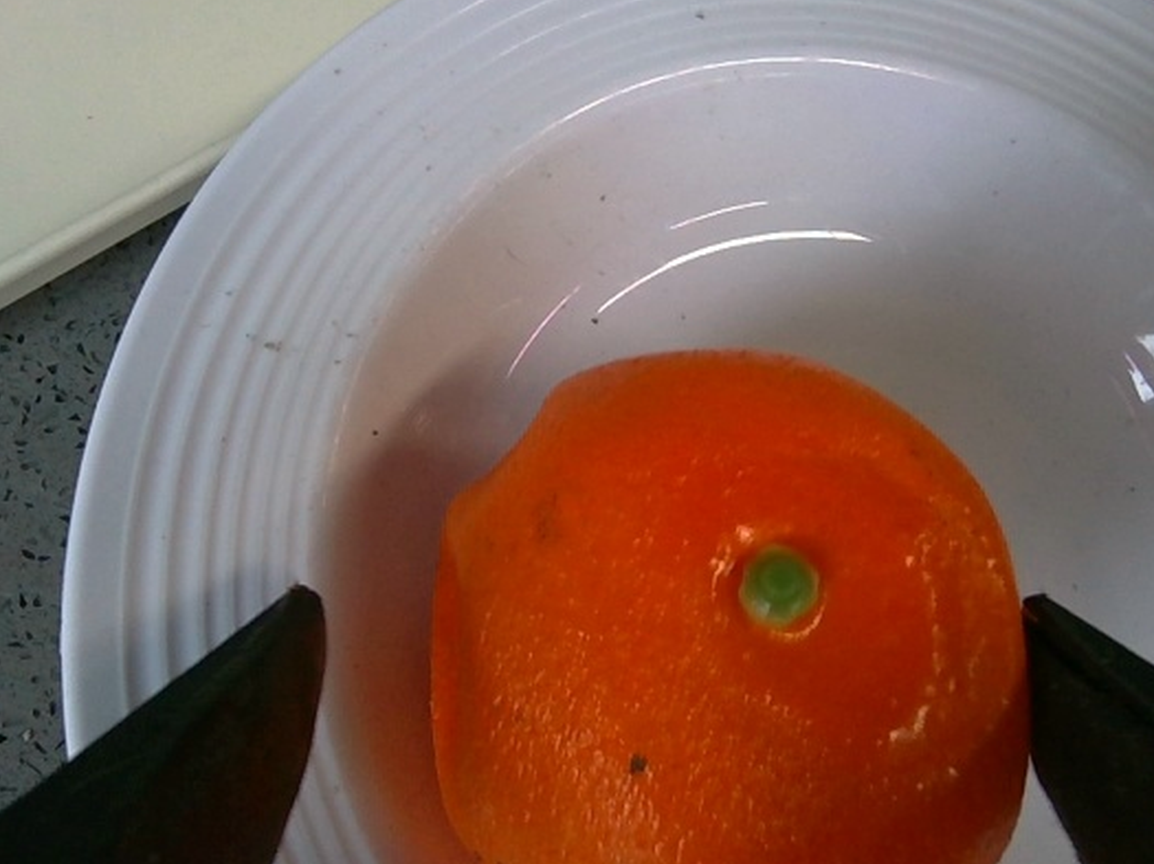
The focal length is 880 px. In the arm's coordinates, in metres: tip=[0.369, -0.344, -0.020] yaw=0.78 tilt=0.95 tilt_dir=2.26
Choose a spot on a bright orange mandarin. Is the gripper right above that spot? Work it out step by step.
Bright orange mandarin: pixel (735, 730)
Where the gripper would land: (655, 619)
Gap right in the image ≈ 0.004 m
Gap up in the image ≈ -0.014 m
Image right, in the arm's axes = (cos(yaw), sin(yaw)) = (cos(0.78), sin(0.78)) = (0.711, 0.703)
Image up, in the arm's axes = (-sin(yaw), cos(yaw)) = (-0.703, 0.711)
Move = gap right · image right + gap up · image up = 0.004 · (0.711, 0.703) + (-0.014) · (-0.703, 0.711) = (0.013, -0.007) m
Goal = tip + move = (0.369, -0.344) + (0.013, -0.007) = (0.382, -0.351) m
Length of the move = √(0.013² + (-0.007)²) = 0.015 m
Lined up (within 0.02 m)? 0.015 < 0.02, so yes
